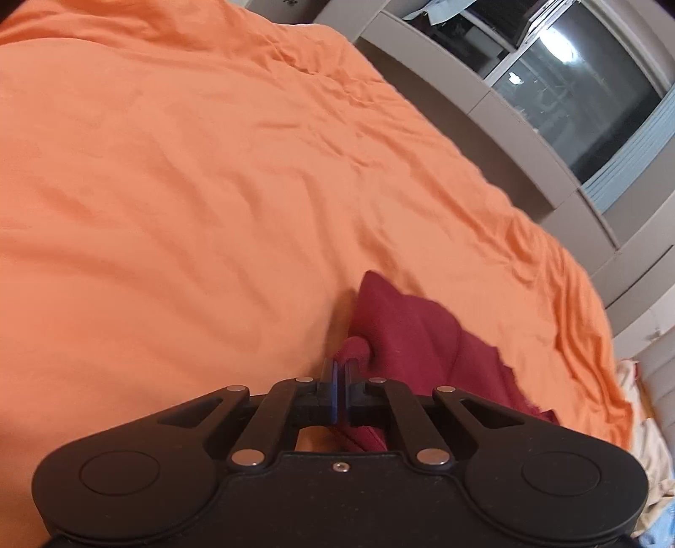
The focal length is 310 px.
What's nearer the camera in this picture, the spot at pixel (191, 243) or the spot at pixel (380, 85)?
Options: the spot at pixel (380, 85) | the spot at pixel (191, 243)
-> the spot at pixel (191, 243)
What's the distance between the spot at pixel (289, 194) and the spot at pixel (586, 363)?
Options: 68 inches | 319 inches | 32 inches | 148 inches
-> 32 inches
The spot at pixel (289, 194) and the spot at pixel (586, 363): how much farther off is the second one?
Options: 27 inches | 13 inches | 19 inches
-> 13 inches
